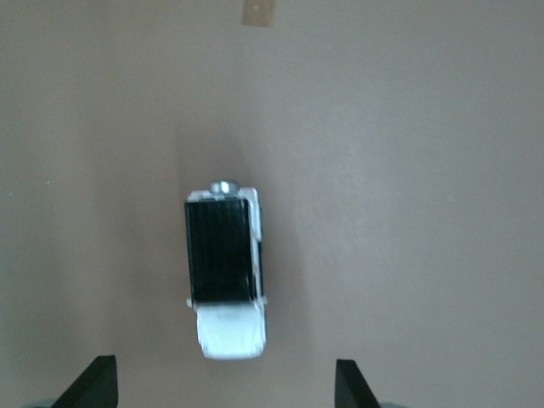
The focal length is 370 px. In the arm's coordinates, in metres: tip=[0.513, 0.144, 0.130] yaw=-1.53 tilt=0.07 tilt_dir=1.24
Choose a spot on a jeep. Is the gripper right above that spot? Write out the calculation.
Jeep: pixel (224, 273)
Going straight down, the gripper lands at: (244, 311)
Offset right in the picture ~ -0.012 m
Offset up in the picture ~ 0.027 m
Picture right, in the arm's axes = (cos(yaw), sin(yaw)) = (cos(-1.53), sin(-1.53)) = (0.041, -0.999)
Picture up, in the arm's axes = (-sin(yaw), cos(yaw)) = (0.999, 0.041)
Move = offset right * picture right + offset up * picture up = -0.012 * (0.041, -0.999) + 0.027 * (0.999, 0.041) = (0.026, 0.013) m
Goal = tip + move = (0.513, 0.144) + (0.026, 0.013) = (0.539, 0.157) m
Length of the move = sqrt(0.026**2 + 0.013**2) = 0.029 m
Lined up (within 0.02 m)? 0.029 >= 0.02, so no
